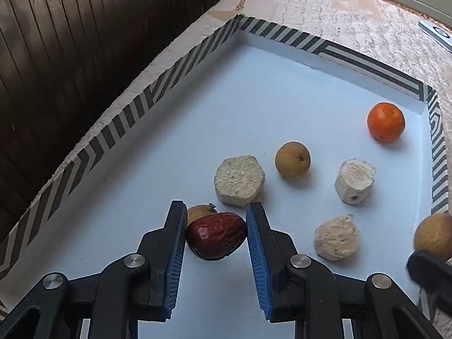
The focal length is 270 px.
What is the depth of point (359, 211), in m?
0.165
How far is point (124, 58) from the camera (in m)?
0.403
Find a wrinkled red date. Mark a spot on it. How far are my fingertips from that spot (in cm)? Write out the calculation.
Where the fingertips would meet: at (214, 217), depth: about 13.1 cm
Wrinkled red date: at (217, 235), depth: about 10.8 cm
Forward = object depth - fingertip depth = 10.8 - 13.1 = -2.3 cm
Right of the fingertips: about 0.1 cm
Down from the fingertips: about 0.2 cm
Distance = sqrt(forward^2 + right^2 + down^2) = sqrt((-2.3)^2 + 0.1^2 + 0.2^2) = 2.3 cm
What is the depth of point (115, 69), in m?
0.391
